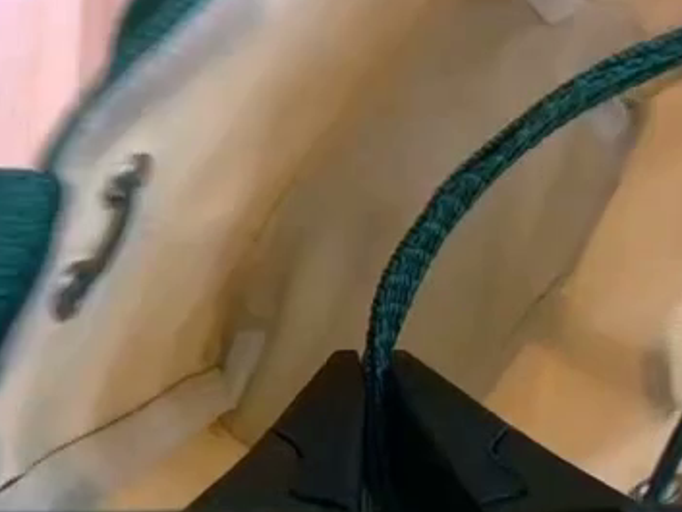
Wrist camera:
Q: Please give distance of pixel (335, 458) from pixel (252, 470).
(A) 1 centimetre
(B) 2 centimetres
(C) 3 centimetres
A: A
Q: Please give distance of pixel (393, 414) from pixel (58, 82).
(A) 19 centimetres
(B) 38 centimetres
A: A
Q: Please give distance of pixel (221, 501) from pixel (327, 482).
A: 1 centimetre
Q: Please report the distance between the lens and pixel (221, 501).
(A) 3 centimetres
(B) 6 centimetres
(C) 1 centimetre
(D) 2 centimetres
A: B
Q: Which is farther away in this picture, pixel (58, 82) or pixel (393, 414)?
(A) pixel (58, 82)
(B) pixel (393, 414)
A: A
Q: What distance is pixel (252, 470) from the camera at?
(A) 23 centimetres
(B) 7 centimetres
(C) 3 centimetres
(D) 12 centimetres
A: B
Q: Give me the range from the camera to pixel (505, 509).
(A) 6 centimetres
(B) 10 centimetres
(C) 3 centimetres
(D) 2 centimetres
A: A
